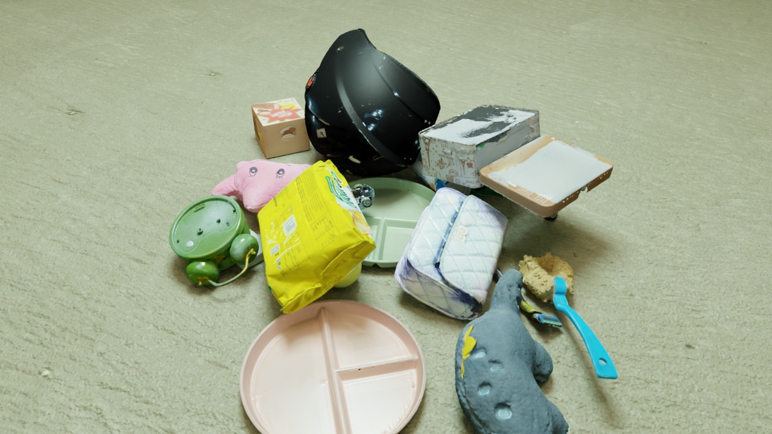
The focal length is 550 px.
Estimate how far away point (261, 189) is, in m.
0.92
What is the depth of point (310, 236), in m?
0.77
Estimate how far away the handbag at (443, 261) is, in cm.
82.4
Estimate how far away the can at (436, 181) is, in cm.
100.3
